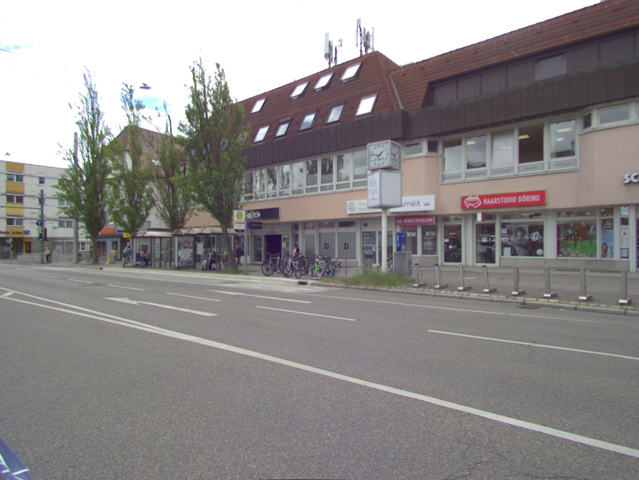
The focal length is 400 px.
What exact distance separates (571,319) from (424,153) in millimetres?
14877

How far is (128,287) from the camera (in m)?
14.8

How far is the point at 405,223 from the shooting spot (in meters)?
22.5

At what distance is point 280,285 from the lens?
1671 centimetres

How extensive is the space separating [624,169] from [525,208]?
387 centimetres

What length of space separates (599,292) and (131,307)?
12.6 m

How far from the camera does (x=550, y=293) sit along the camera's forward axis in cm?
1159

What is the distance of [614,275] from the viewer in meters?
15.3

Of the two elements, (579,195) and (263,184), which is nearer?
(579,195)

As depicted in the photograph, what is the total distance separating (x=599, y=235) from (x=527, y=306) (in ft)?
33.3

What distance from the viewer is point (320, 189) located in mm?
25496

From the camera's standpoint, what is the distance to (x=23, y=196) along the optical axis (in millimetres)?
62132

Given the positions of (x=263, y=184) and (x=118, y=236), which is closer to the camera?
(x=263, y=184)

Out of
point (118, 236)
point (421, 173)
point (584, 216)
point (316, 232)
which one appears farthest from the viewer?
point (118, 236)

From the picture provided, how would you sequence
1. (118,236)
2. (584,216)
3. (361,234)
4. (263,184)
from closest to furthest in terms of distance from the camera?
(584,216) → (361,234) → (263,184) → (118,236)

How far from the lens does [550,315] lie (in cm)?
871

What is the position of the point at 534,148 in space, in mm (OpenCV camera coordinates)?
(12652, -5242, 23988)

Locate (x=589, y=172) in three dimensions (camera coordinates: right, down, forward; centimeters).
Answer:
(1127, -274, 1710)

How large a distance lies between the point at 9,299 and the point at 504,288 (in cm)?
1496

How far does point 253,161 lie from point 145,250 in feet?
36.4

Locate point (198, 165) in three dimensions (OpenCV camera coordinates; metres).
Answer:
(-7.02, -4.18, 22.76)

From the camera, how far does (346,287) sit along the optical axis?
15218 mm

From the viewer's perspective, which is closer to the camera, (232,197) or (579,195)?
(579,195)
